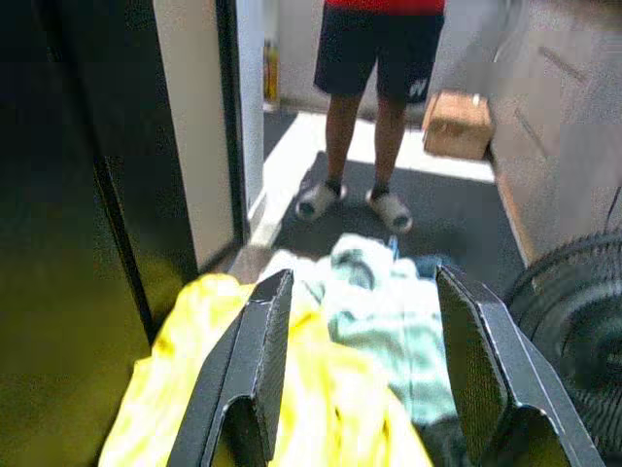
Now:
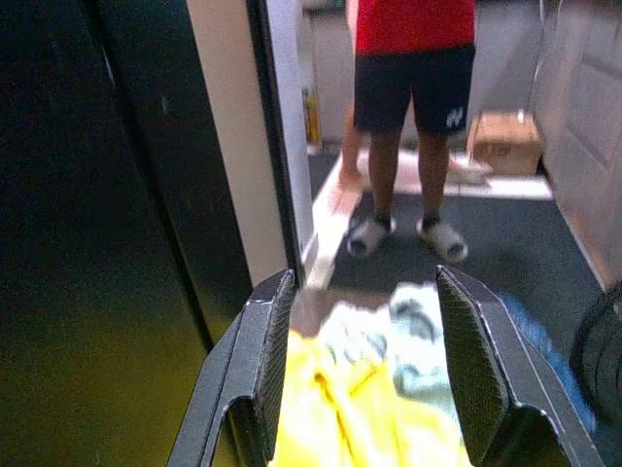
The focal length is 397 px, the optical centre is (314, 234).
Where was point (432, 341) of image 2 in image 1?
[371, 288]
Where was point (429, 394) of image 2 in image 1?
[362, 340]
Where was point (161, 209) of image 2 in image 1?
[88, 118]
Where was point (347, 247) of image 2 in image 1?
[295, 209]
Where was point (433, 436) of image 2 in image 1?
[362, 379]
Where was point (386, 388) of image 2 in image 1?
[320, 334]
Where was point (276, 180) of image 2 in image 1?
[228, 129]
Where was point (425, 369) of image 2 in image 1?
[361, 314]
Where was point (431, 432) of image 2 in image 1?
[360, 375]
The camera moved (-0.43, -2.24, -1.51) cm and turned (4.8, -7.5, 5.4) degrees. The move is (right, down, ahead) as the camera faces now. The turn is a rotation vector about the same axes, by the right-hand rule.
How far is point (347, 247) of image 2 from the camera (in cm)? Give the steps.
In image 1: (295, 209)
Lens distortion: small
Without the rotation = (295, 209) rotated by (-4.8, 7.5, -5.4) degrees = (346, 242)
Parallax in y = 242 - 247 = -5 px, too small to triangulate
Estimated depth ≈ 149.6 cm
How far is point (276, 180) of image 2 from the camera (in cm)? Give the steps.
In image 1: (228, 129)
Lens distortion: small
Without the rotation = (228, 129) rotated by (-4.8, 7.5, -5.4) degrees = (275, 171)
Parallax in y = 171 - 180 = -9 px, too small to triangulate
Estimated depth ≈ 112.7 cm
